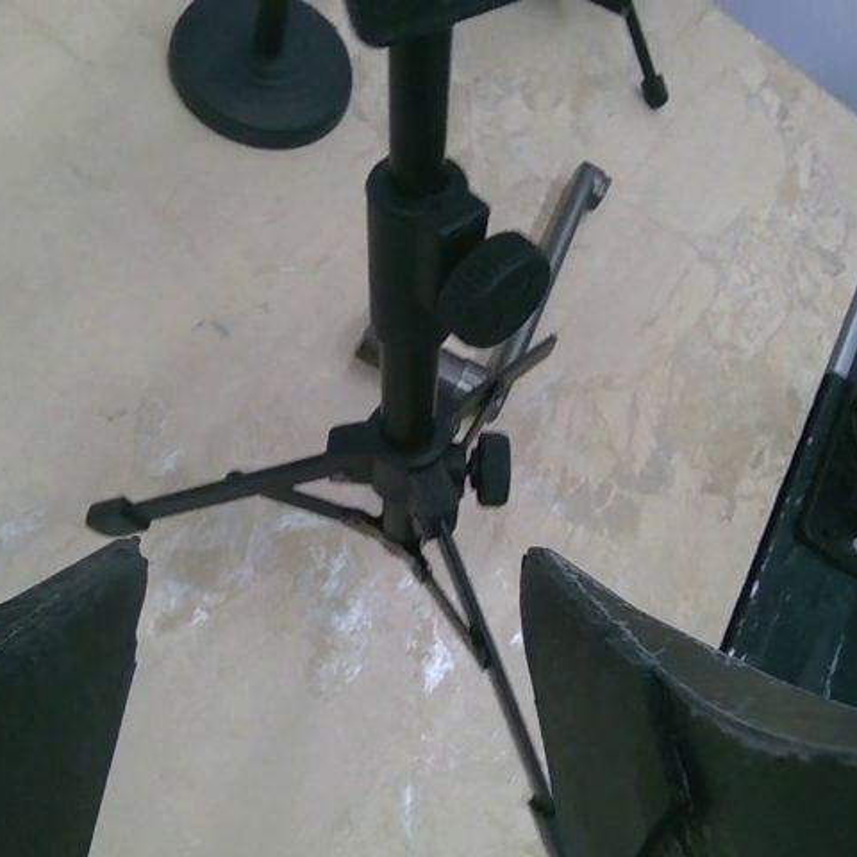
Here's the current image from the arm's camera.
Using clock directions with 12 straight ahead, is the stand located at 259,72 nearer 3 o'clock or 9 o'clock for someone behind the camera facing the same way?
9 o'clock

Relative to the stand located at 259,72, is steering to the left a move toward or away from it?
toward

